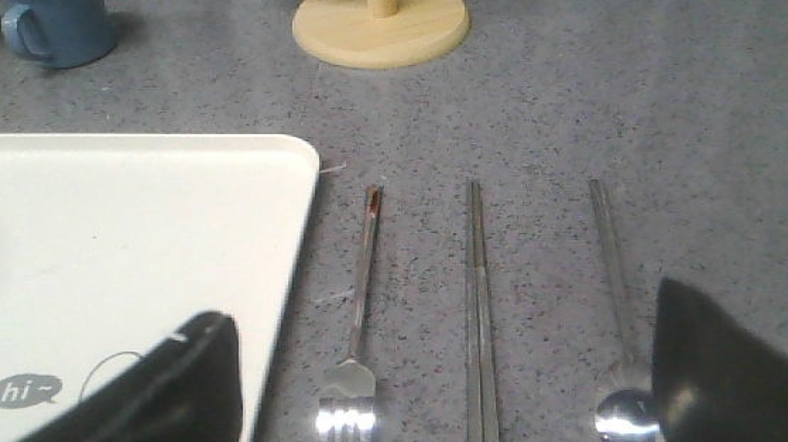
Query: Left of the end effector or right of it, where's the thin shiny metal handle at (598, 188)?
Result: Right
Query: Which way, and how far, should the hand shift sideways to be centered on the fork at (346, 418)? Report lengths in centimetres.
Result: Left 4.3 centimetres
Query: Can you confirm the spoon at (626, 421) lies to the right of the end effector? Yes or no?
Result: Yes
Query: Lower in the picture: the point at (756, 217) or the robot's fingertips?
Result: The robot's fingertips
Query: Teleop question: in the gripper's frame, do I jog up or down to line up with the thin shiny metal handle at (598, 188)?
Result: Down
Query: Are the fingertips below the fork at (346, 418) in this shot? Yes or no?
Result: No
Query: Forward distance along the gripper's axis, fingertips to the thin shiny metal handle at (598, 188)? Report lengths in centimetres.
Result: 29.6 centimetres
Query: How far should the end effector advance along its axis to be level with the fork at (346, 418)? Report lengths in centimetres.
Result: 14.5 centimetres
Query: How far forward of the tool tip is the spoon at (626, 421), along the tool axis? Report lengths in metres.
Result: 0.149 metres
